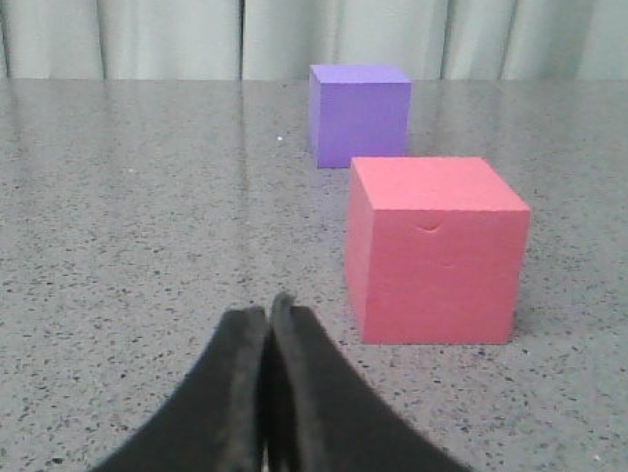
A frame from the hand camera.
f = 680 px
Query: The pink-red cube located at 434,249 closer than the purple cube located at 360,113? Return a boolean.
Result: true
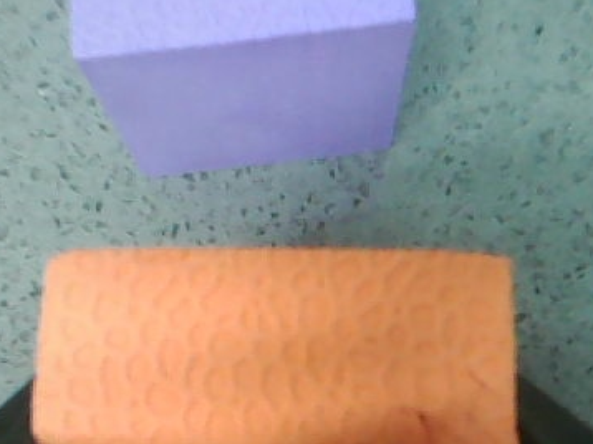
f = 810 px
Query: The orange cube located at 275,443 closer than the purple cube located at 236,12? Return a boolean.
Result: true
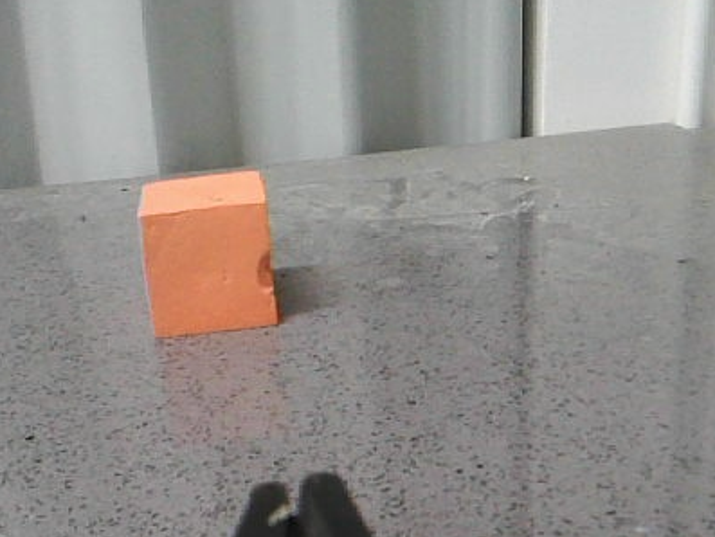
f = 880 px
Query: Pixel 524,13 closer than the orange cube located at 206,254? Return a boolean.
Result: false
